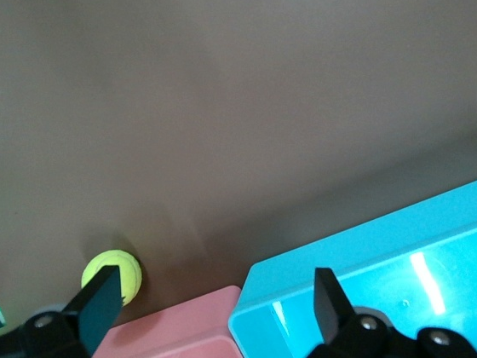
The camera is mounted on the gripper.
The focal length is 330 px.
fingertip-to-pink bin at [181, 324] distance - 0.23 meters
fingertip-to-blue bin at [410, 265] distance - 0.30 meters
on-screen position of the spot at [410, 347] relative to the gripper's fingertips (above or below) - below
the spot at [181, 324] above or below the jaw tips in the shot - below
